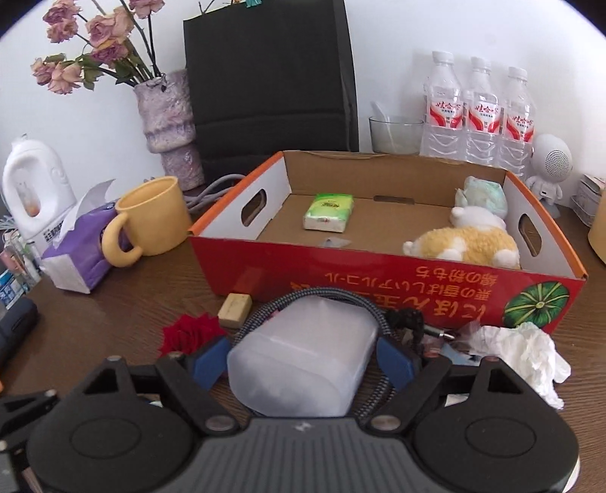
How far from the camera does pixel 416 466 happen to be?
1.62 inches

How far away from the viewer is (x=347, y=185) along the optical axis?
0.389 m

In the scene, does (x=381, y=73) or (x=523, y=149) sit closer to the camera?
(x=523, y=149)

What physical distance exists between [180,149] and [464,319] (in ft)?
1.722

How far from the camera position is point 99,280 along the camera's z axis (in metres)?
0.303

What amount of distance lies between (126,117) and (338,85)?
58.1cm

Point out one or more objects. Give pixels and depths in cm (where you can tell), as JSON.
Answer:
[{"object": "braided cable", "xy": [382, 394]}, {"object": "green tissue pack", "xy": [328, 211], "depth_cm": 33.1}, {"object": "plush toy", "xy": [465, 243], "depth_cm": 20.5}, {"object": "red box", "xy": [386, 273], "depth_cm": 18.8}, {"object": "frosted rounded-rectangle plastic case", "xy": [303, 360]}]

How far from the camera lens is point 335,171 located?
15.00 inches

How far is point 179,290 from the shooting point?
283mm

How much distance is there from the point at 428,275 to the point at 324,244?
15.3 cm

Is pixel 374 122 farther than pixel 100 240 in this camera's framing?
Yes

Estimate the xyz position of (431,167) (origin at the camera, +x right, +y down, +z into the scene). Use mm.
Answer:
(170, -142, 332)

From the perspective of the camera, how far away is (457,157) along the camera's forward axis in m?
0.366

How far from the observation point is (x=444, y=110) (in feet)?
1.074

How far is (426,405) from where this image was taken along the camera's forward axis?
6.4 centimetres

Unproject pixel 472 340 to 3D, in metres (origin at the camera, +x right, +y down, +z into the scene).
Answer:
(0.130, 0.051, 0.185)

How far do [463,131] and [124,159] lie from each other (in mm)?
816

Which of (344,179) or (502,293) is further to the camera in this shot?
(344,179)
